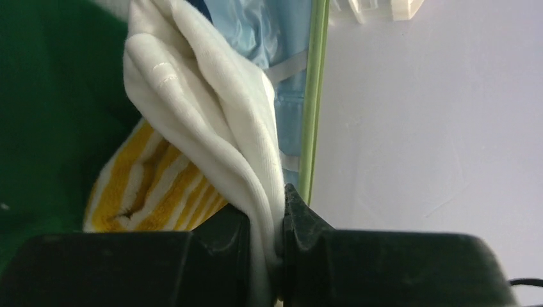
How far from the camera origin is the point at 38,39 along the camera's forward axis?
119 mm

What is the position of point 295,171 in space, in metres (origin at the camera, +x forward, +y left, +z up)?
(0.408, -0.036, -0.023)

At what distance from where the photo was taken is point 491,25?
479 mm

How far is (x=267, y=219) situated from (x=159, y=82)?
61 millimetres

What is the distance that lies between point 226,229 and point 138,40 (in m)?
0.074

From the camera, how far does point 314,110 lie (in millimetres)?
393

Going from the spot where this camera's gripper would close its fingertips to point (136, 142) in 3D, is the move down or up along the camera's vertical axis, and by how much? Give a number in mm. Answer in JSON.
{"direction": "up", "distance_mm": 25}

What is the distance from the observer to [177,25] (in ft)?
0.339

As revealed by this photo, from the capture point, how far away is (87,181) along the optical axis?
15.0 centimetres

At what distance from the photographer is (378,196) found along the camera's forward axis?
0.592 meters

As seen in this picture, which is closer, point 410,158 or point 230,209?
point 230,209

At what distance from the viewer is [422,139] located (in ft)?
1.786

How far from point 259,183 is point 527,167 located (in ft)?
1.944

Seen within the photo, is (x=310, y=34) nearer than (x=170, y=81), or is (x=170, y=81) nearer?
(x=170, y=81)

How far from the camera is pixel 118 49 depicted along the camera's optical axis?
0.538 ft

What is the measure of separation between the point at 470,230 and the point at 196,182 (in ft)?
1.905

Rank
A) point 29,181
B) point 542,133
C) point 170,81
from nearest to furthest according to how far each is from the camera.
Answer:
point 170,81 < point 29,181 < point 542,133

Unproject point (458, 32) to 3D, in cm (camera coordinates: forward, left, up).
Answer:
(50.0, -34.3, 22.4)

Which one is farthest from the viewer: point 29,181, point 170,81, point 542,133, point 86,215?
point 542,133

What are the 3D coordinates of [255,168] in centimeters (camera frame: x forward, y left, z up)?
(9.8, 0.5, -0.5)

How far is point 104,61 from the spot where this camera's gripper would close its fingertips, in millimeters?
116

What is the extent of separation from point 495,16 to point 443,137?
0.220 metres

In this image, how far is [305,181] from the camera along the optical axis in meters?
0.407

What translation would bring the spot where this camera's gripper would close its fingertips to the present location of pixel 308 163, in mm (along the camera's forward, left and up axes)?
(255, -56, 6)

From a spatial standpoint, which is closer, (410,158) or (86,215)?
(86,215)

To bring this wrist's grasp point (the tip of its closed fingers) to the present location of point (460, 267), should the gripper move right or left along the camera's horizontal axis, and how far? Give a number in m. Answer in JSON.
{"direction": "right", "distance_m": 0.024}

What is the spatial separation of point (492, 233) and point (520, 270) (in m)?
0.076
